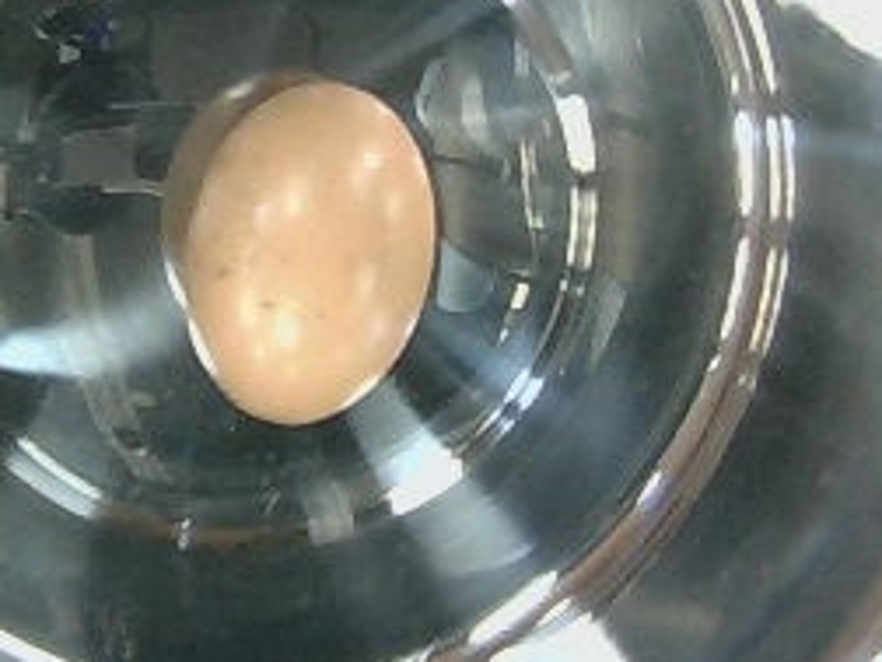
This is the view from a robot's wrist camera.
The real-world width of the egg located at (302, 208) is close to 4.8 centimetres.
